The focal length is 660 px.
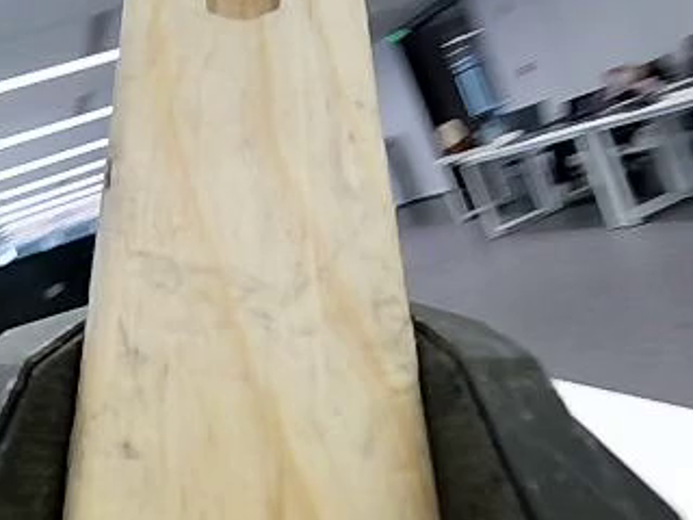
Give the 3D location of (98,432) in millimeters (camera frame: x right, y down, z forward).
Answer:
(-27, 19, 69)

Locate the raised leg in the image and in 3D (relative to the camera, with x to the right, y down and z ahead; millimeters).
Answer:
[250,308], at (-12, 6, 77)

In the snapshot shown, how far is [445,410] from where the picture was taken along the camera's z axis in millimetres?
72

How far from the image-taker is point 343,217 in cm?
8.5

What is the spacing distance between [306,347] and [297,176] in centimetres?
2.4

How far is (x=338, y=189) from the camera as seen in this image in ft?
0.29

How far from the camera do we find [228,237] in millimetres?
81

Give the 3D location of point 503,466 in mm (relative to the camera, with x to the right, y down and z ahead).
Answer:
(14, 18, 60)

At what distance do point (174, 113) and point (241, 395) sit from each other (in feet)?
0.13

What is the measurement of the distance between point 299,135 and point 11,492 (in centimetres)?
5.6

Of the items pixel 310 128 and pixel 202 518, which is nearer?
pixel 202 518

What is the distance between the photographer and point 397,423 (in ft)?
0.24

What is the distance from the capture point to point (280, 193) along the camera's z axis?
0.09 meters

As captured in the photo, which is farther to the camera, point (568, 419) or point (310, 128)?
point (310, 128)

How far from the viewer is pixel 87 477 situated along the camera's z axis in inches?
2.62

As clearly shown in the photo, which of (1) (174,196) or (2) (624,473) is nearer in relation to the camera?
(2) (624,473)

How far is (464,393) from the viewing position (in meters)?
0.07
